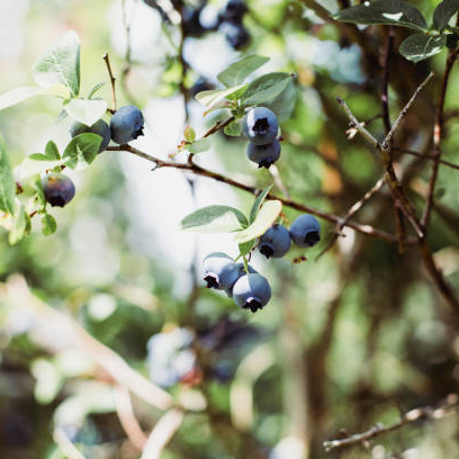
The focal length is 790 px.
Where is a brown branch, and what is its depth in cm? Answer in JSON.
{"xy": [257, 190], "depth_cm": 30.7}
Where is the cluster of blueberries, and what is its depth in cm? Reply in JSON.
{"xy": [251, 279], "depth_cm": 27.8}
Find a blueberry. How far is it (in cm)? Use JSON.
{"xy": [92, 129], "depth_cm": 27.7}
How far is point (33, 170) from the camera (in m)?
0.264
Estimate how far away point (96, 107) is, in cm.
26.2
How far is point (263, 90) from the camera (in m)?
0.287
